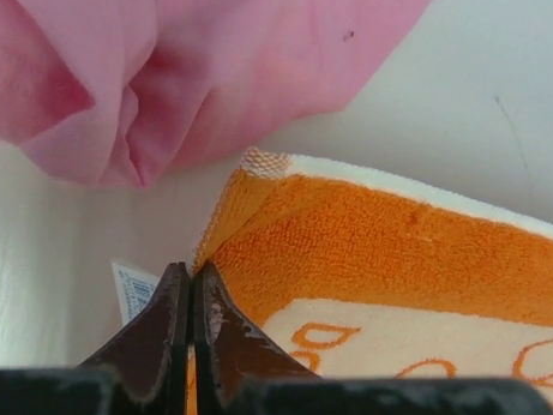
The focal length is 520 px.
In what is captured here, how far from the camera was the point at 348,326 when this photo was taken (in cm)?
21.9

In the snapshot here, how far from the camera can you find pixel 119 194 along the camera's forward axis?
20.2 cm

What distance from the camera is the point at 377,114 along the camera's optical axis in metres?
0.26

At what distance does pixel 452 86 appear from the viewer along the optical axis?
0.28 meters

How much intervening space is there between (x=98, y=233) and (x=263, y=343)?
13.0cm

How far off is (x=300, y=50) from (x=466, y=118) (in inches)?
4.14

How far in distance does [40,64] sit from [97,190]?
0.08 meters

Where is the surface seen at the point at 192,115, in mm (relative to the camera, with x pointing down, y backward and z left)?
(-32, -179, 30)

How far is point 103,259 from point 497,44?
0.749 ft

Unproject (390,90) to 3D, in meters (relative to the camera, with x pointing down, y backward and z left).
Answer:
(-0.056, -0.259, -0.053)

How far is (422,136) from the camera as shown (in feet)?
0.88

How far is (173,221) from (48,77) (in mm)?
98

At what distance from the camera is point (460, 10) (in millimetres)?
276

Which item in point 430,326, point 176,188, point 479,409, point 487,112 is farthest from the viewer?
point 487,112

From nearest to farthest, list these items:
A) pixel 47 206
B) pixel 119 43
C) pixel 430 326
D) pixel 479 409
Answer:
1. pixel 479 409
2. pixel 119 43
3. pixel 47 206
4. pixel 430 326

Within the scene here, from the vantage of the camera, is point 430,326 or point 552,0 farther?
point 552,0

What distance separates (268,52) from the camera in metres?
0.21

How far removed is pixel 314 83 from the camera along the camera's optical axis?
228 mm

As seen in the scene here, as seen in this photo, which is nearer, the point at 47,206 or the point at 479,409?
the point at 479,409

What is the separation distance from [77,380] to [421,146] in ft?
0.83

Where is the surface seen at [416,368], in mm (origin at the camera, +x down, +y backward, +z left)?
(73, -244, -62)

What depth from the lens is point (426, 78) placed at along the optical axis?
0.27 m
